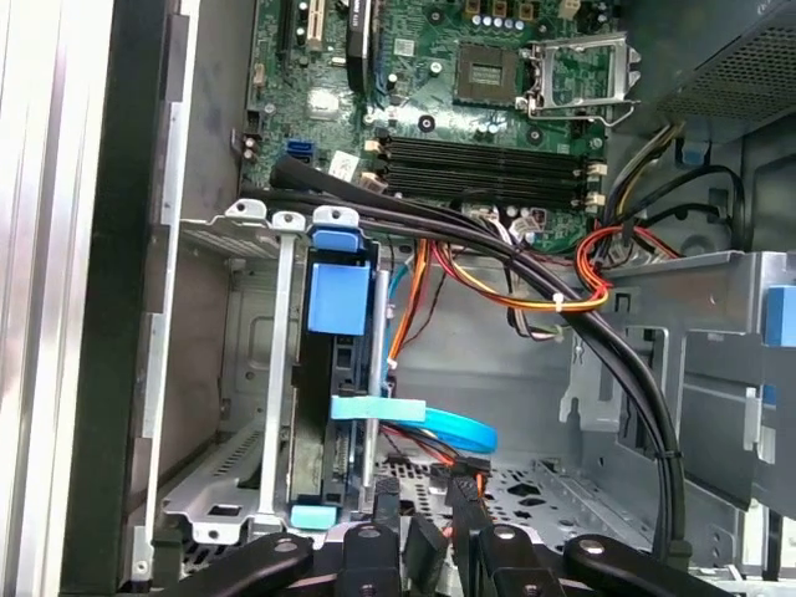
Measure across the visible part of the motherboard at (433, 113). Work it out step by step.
True span ~ 24.6 cm
Endpoints: (248, 96), (604, 129)
Span in pixels = sqrt((604 - 248)**2 + (129 - 96)**2) = 358 px
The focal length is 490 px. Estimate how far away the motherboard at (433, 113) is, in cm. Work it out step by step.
Depth = focal length * true span / span in pixels = 490 * 24.6 / 358 = 33.7 cm
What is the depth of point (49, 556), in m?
0.34
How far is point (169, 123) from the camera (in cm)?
17.8
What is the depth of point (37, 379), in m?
0.34
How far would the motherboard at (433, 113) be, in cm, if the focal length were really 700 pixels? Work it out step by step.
Depth = focal length * true span / span in pixels = 700 * 24.6 / 358 = 48.1 cm
